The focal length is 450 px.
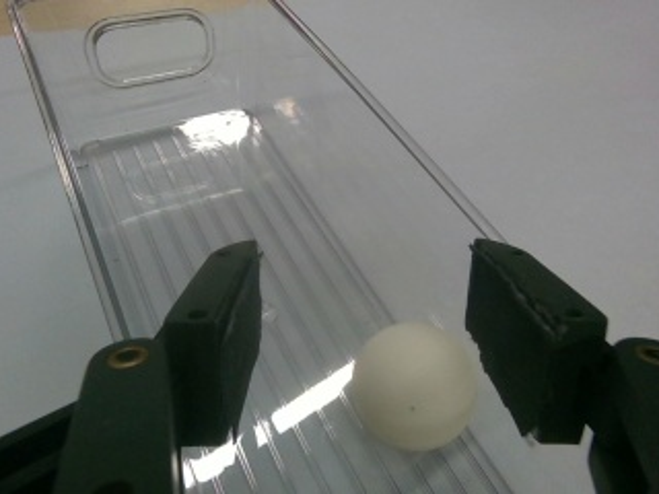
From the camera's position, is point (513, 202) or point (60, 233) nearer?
point (60, 233)

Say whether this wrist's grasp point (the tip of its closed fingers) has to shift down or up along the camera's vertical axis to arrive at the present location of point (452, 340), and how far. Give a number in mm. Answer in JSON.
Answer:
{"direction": "down", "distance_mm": 23}

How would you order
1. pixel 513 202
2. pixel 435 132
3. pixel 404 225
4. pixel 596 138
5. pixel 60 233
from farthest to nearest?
1. pixel 596 138
2. pixel 435 132
3. pixel 513 202
4. pixel 404 225
5. pixel 60 233

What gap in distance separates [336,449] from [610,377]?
10.8cm

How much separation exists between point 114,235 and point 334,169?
111 millimetres

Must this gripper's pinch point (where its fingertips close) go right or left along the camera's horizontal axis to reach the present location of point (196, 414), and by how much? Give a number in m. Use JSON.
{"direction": "left", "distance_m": 0.029}

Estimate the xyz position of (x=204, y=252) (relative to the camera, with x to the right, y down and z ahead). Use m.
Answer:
(-0.054, 0.002, 0.194)

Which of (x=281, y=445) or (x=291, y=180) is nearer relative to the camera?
(x=281, y=445)

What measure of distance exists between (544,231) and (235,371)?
0.659 ft

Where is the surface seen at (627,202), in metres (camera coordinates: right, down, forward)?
(0.168, -0.025, 0.254)

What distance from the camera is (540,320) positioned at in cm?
7.5

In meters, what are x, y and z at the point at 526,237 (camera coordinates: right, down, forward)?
(0.099, -0.005, 0.227)

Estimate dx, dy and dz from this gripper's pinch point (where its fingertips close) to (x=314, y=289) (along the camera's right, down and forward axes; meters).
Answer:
(-0.014, 0.010, 0.077)

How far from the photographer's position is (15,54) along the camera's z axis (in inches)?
9.94

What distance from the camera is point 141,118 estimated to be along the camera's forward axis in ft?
0.769

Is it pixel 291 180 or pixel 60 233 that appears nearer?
pixel 60 233

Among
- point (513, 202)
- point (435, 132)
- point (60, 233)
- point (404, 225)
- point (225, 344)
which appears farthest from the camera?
point (435, 132)

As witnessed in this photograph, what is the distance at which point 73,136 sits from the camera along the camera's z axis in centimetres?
22.0

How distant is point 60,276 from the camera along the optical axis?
177 mm

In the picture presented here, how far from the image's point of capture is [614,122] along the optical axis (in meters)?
0.301

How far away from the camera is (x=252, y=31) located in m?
0.300

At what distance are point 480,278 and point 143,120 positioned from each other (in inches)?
8.03

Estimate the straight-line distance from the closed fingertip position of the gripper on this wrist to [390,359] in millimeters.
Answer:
38

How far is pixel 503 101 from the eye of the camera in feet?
0.970

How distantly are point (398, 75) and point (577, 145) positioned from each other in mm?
121

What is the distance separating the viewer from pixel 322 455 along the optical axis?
0.153 meters

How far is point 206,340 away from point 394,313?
129 mm
